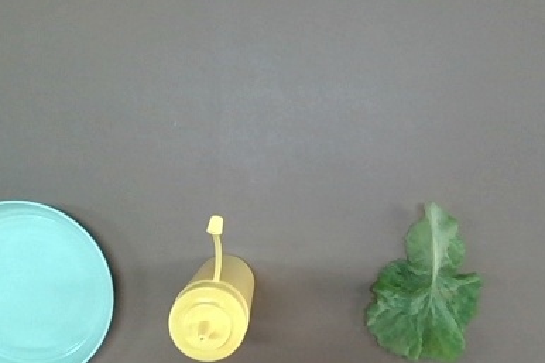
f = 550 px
**Question:** Suppose the arm on whichever side of the frame is closer handles the blue plate at (20,283). Is that the left-side arm?
**Answer:** yes

**Question:** If the yellow squeeze bottle at (212,311) were moved halfway toward the leaf, would it then be right of the leaf in the camera's view?
**Answer:** no

**Question:** Starting at the yellow squeeze bottle at (212,311) in the picture, which direction, right or left, leads horizontally to the leaf?
**Answer:** right

**Question:** Should a planner that only sees the right half of the picture be able to grasp the blue plate at (20,283)?
**Answer:** no

